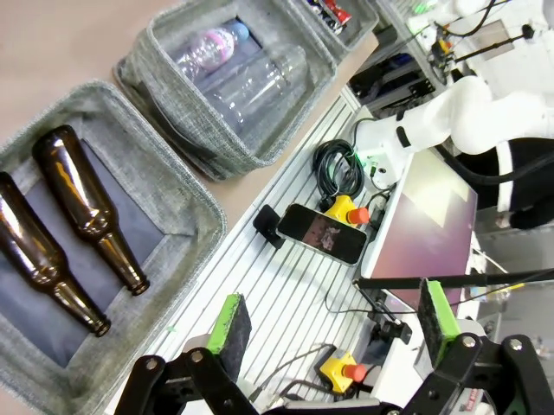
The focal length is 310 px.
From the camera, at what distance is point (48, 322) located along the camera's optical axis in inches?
10.13

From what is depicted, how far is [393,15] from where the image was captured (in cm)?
136.0

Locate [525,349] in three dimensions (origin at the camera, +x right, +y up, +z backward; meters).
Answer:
(0.085, -0.047, -0.076)

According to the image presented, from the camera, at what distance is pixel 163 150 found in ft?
0.981

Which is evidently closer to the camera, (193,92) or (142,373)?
(142,373)

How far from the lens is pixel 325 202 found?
74.0 cm

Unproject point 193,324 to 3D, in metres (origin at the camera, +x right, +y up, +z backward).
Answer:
(-0.145, -0.194, -0.505)

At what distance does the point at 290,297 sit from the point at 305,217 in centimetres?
18.4

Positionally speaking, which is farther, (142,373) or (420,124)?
(420,124)

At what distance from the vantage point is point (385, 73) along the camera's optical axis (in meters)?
2.146

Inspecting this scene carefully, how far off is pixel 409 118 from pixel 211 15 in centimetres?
54.0

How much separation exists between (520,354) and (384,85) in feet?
7.864

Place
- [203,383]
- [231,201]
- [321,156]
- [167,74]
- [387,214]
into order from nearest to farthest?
[203,383], [167,74], [231,201], [321,156], [387,214]

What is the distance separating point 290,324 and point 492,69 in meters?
2.839

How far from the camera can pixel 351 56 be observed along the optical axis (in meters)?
0.689

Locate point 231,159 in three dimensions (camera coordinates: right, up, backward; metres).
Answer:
(-0.052, 0.060, -0.351)

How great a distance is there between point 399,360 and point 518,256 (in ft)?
10.003

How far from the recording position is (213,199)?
1.063ft

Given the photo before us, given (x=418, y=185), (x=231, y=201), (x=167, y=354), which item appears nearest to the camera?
(x=231, y=201)

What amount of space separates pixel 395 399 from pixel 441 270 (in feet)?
1.337

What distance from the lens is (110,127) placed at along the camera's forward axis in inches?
12.41

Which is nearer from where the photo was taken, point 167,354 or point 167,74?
point 167,74

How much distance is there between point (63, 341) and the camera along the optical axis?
26.4cm
